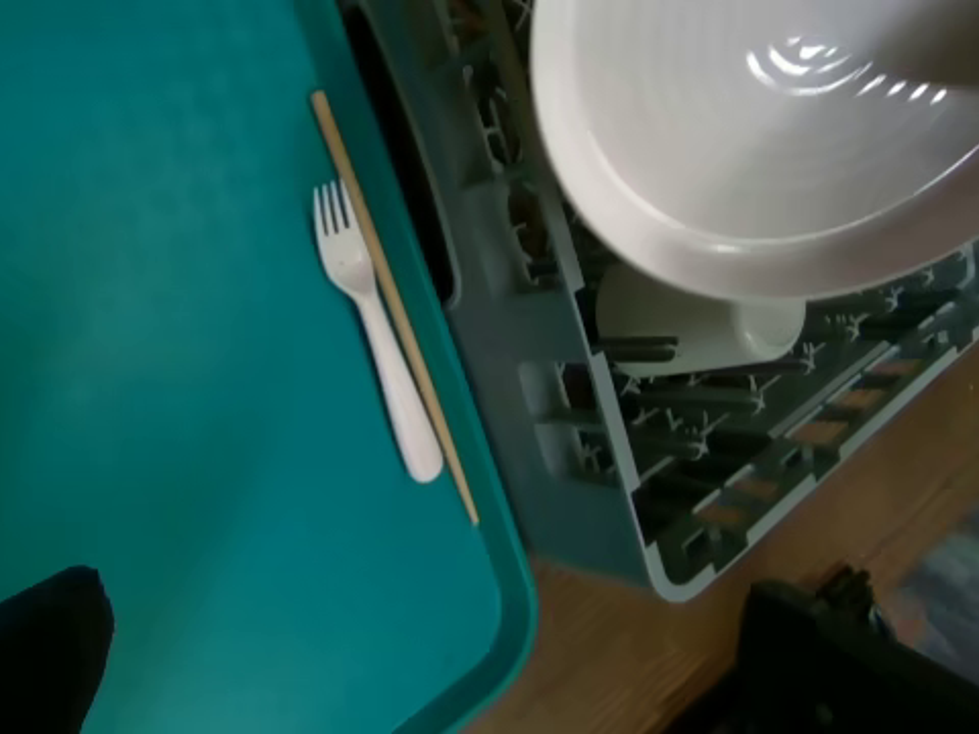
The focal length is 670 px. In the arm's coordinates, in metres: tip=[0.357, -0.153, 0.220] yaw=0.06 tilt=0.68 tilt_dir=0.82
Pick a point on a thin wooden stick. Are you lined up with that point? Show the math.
Thin wooden stick: at (317, 98)
Where the gripper would land, going straight down: (160, 441)
Offset right in the picture: about 0.068 m
Offset up in the picture: about 0.161 m
Picture right, in the arm's axes = (cos(yaw), sin(yaw)) = (cos(0.06), sin(0.06)) = (0.998, 0.060)
Picture up, in the arm's axes = (-sin(yaw), cos(yaw)) = (-0.060, 0.998)
Move = offset right * picture right + offset up * picture up = 0.068 * (0.998, 0.060) + 0.161 * (-0.060, 0.998) = (0.058, 0.165) m
New position = tip + move = (0.357, -0.153) + (0.058, 0.165) = (0.415, 0.012) m
Distance to move = sqrt(0.058^2 + 0.165^2) = 0.175 m
Lined up (within 0.02 m)? 0.175 >= 0.02, so no
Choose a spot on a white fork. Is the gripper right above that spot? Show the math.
White fork: at (345, 255)
Where the gripper would land, going straight down: (160, 441)
Offset right in the picture: about 0.083 m
Offset up in the picture: about 0.087 m
Picture right, in the arm's axes = (cos(yaw), sin(yaw)) = (cos(0.06), sin(0.06)) = (0.998, 0.060)
Picture up, in the arm's axes = (-sin(yaw), cos(yaw)) = (-0.060, 0.998)
Move = offset right * picture right + offset up * picture up = 0.083 * (0.998, 0.060) + 0.087 * (-0.060, 0.998) = (0.078, 0.092) m
New position = tip + move = (0.357, -0.153) + (0.078, 0.092) = (0.435, -0.061) m
Distance to move = sqrt(0.078^2 + 0.092^2) = 0.121 m
Lined up (within 0.02 m)? 0.121 >= 0.02, so no
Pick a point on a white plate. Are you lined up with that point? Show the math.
White plate: at (788, 151)
Where the gripper would land, going straight down: (160, 441)
Offset right in the picture: about 0.182 m
Offset up in the picture: about 0.110 m
Picture right, in the arm's axes = (cos(yaw), sin(yaw)) = (cos(0.06), sin(0.06)) = (0.998, 0.060)
Picture up, in the arm's axes = (-sin(yaw), cos(yaw)) = (-0.060, 0.998)
Move = offset right * picture right + offset up * picture up = 0.182 * (0.998, 0.060) + 0.110 * (-0.060, 0.998) = (0.175, 0.121) m
New position = tip + move = (0.357, -0.153) + (0.175, 0.121) = (0.532, -0.032) m
Distance to move = sqrt(0.175^2 + 0.121^2) = 0.213 m
Lined up (within 0.02 m)? 0.213 >= 0.02, so no
